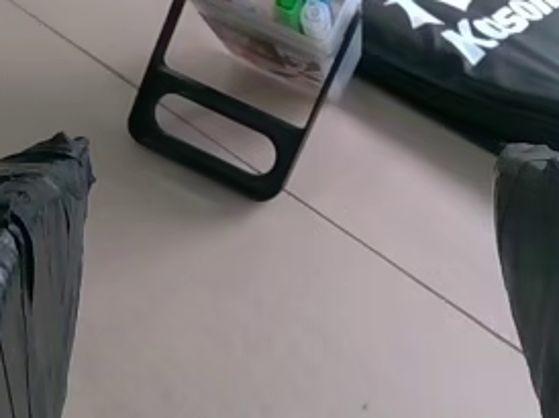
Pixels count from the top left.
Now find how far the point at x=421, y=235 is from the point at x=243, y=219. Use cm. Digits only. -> 7.6
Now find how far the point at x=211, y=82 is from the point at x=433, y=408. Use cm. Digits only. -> 17.5
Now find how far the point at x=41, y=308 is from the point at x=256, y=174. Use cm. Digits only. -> 23.9
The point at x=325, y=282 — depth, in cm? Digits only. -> 31.0
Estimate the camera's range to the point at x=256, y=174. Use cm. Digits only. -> 31.4
